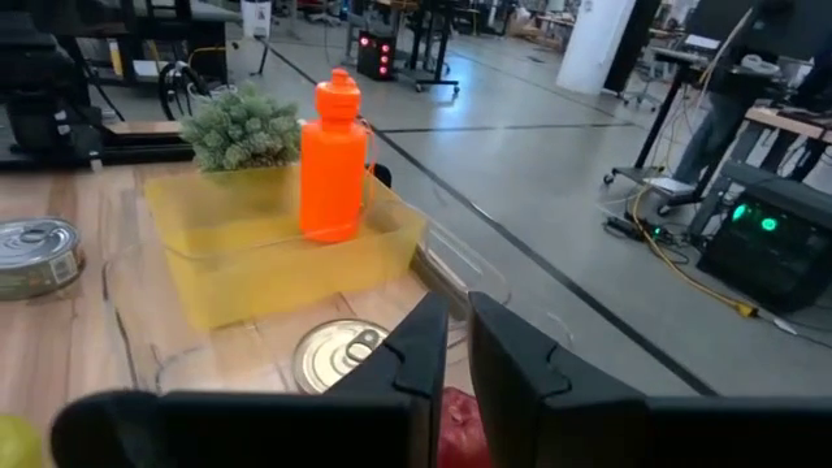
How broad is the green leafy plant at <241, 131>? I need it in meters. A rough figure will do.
0.09 meters

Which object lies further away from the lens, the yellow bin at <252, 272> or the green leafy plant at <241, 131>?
The green leafy plant

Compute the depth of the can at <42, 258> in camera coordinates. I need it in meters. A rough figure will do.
0.37 meters

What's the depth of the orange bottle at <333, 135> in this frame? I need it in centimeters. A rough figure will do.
45 centimeters

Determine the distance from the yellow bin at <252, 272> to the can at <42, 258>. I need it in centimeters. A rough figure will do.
19 centimeters

